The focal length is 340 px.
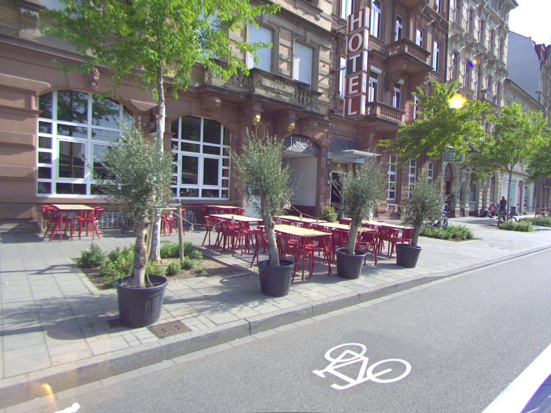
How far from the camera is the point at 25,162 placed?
8.71 metres

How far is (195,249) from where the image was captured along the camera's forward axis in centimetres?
782

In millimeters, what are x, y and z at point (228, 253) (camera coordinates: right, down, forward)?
(-1016, 975, 7437)

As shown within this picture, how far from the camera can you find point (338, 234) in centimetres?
679

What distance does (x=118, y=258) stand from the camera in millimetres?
5567

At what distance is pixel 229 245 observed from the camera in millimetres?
8205

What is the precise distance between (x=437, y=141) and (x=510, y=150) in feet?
24.8

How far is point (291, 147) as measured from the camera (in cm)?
1460

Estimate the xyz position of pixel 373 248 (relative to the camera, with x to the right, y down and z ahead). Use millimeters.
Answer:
(2513, 1024, 8638)

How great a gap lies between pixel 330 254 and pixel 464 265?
3373 mm

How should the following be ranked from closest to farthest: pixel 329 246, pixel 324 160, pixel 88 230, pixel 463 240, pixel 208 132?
1. pixel 329 246
2. pixel 88 230
3. pixel 463 240
4. pixel 324 160
5. pixel 208 132

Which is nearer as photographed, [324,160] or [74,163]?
[324,160]

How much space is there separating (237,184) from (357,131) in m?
13.5

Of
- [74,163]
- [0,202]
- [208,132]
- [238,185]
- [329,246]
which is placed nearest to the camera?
[238,185]

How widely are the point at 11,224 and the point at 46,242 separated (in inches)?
63.1

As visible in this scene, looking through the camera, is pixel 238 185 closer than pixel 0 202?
Yes

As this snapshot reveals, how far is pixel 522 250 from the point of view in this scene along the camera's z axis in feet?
33.8

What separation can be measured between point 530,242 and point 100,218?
583 inches

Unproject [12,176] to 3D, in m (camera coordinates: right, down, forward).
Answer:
(-6.35, -0.70, 8.52)

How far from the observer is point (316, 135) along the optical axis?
50.6ft

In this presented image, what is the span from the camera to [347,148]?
598 inches

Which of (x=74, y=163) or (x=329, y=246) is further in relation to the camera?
(x=74, y=163)

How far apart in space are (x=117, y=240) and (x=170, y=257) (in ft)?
7.79
